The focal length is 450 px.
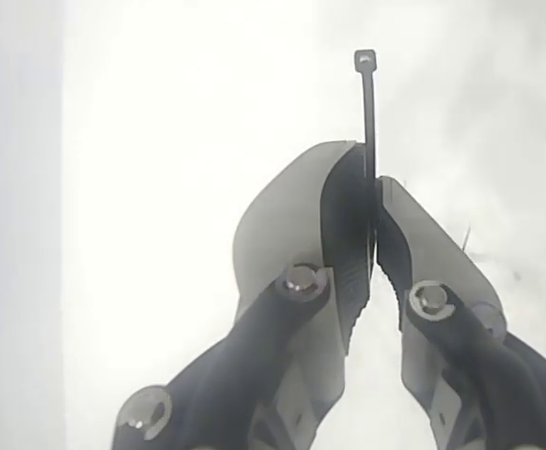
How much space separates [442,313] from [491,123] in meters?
0.21

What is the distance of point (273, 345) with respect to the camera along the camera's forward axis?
0.279 feet

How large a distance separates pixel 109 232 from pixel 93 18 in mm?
201

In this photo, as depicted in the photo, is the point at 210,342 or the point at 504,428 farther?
the point at 210,342

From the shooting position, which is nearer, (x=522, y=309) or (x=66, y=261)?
(x=522, y=309)

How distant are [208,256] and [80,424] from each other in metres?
0.29

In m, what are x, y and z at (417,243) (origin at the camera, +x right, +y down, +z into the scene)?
(0.033, 0.005, 0.101)

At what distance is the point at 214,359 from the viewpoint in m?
0.09

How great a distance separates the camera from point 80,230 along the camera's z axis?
1.646 ft

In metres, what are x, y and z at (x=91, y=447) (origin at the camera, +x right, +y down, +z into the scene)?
(-0.200, 0.249, 0.567)

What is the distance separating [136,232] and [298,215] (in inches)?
14.87

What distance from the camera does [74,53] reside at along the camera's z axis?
460 millimetres

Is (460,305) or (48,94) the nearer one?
(460,305)

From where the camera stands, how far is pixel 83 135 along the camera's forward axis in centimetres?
47.3

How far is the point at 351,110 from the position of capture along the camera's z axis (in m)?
0.31

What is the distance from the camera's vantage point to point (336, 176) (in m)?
0.11

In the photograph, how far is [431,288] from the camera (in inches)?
3.47

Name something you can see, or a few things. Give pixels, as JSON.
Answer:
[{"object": "zip tie", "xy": [367, 110]}]
